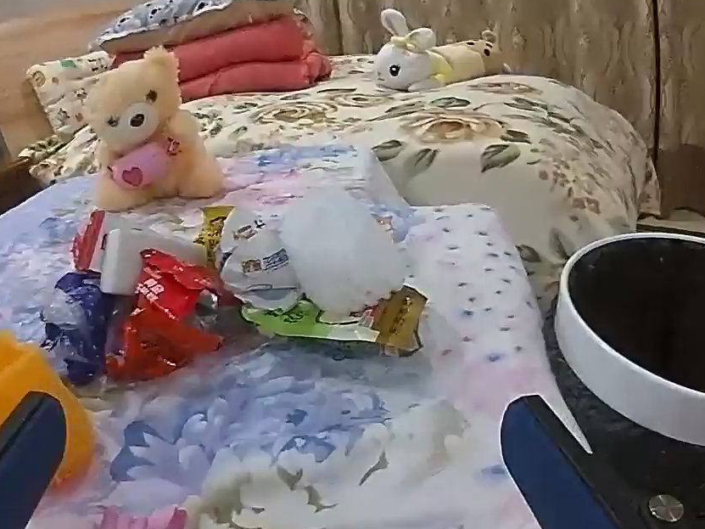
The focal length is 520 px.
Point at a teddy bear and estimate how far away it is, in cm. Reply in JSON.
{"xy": [153, 155], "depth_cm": 64.1}
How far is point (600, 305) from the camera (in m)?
0.332
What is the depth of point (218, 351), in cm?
34.9
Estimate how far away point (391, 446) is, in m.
0.245
